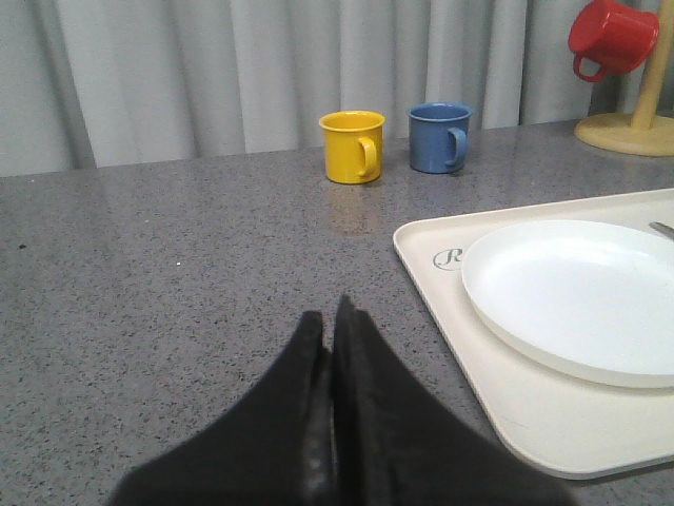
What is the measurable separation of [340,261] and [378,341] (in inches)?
13.67

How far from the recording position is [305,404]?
7.8cm

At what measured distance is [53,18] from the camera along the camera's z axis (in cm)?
62.1

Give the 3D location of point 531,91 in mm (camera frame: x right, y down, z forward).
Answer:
(282, -202, 758)

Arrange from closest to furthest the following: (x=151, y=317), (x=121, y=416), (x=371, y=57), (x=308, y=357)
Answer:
(x=308, y=357)
(x=121, y=416)
(x=151, y=317)
(x=371, y=57)

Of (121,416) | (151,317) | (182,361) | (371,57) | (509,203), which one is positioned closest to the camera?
(121,416)

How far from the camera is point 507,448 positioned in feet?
0.896

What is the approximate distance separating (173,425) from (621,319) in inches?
11.83

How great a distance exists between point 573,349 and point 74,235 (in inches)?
18.14

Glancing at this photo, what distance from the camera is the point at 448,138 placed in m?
0.594

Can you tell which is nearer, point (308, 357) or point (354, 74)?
point (308, 357)

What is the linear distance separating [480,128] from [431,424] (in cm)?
74.9

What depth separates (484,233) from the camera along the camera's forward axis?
1.562ft

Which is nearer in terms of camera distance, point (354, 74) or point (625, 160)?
point (625, 160)

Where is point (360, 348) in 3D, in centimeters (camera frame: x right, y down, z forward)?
(0.4, 2.2, 9.7)

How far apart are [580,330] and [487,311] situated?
0.201 feet

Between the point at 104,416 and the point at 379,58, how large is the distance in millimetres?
552

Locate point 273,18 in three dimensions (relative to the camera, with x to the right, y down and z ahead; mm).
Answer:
(-80, -261, 643)

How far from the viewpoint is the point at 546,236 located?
44.6 centimetres

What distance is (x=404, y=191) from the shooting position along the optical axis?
0.581 metres

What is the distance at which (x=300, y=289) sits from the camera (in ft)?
1.356

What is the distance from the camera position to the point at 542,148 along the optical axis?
26.76 inches
